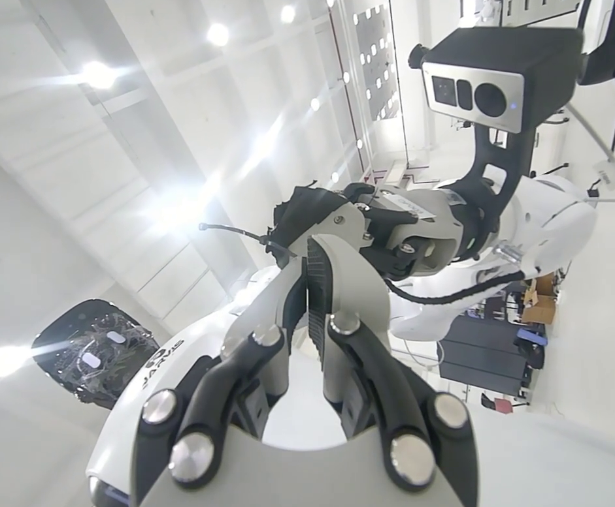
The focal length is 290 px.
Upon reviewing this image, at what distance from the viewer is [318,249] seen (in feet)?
0.359

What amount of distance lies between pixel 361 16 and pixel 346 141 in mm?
2497

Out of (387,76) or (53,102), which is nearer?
(53,102)

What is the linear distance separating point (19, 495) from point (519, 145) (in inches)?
228.23

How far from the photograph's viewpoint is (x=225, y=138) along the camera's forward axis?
5125mm

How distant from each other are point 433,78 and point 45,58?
5089 millimetres

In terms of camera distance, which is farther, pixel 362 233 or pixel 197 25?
pixel 197 25

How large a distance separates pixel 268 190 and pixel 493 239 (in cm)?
596.1

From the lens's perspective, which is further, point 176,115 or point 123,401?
point 176,115

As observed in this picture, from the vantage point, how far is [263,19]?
511.5 centimetres

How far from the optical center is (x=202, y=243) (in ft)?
17.758

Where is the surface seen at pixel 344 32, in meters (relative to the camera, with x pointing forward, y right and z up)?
(6.090, 0.773, 4.666)

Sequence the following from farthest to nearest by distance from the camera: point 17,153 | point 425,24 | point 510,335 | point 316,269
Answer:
point 425,24 > point 510,335 > point 17,153 > point 316,269

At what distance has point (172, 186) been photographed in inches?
194.47

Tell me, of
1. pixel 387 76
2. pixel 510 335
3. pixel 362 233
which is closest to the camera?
pixel 362 233

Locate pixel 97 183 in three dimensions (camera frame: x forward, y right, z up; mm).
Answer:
(4074, -2946, 984)

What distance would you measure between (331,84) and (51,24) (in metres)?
4.806

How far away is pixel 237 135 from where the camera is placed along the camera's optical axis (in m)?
5.267

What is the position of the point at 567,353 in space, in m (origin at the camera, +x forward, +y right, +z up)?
(3.127, 2.781, -1.074)

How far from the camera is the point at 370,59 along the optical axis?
667.6cm

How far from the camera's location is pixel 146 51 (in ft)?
13.554

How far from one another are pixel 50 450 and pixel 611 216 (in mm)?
6442

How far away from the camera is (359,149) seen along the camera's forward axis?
25.152ft
